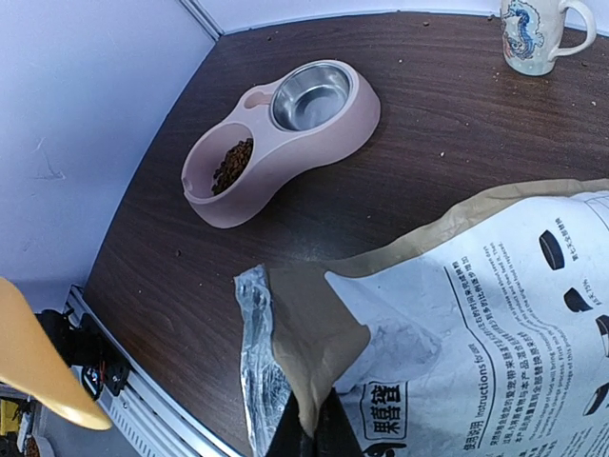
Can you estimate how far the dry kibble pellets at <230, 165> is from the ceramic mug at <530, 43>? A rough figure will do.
431mm
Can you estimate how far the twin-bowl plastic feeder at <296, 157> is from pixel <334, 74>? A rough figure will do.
132mm
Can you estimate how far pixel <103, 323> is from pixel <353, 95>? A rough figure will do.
566mm
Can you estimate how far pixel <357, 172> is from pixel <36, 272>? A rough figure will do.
667mm
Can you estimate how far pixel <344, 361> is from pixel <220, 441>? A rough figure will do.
358mm
